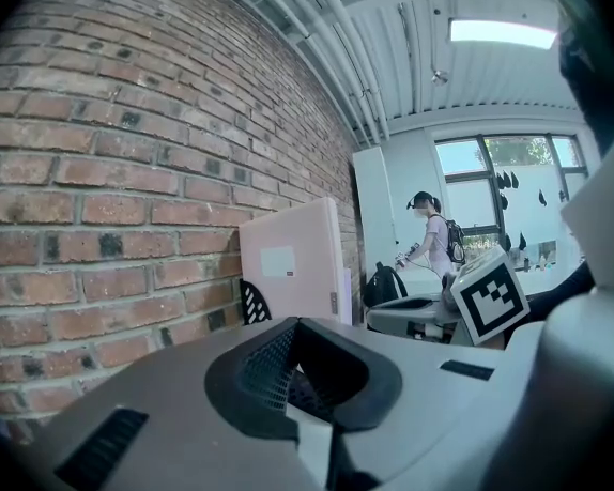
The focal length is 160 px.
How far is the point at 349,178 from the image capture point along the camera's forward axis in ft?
4.572

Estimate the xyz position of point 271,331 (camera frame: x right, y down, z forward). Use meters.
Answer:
(-0.021, 0.052, 0.090)

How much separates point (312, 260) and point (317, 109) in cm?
114.4

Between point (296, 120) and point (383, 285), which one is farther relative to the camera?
point (383, 285)

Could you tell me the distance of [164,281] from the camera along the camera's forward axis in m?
0.231

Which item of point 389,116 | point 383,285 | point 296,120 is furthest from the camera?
point 389,116

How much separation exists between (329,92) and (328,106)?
27.0 cm

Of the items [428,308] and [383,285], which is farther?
[383,285]

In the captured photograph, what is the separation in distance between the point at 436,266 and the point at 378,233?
0.815m

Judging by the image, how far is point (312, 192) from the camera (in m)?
0.743

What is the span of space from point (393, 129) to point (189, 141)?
2932 millimetres

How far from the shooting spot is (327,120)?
3.519ft

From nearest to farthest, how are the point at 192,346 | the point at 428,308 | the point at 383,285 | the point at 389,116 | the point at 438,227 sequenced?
the point at 192,346 → the point at 428,308 → the point at 383,285 → the point at 438,227 → the point at 389,116

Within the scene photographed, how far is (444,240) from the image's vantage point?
1370 mm

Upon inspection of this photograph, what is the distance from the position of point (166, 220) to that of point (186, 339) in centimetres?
23.5

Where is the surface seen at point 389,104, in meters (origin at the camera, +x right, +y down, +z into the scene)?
(1.209, -2.007, 1.697)

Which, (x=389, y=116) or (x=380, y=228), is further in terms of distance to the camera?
(x=389, y=116)

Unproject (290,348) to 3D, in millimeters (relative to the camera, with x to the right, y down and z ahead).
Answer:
(-10, 67, 95)

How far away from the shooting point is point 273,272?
1.079 ft

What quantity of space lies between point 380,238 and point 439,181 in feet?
5.576

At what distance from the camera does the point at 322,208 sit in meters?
0.273

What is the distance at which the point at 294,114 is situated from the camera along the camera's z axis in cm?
64.8

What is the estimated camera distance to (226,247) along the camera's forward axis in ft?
1.154
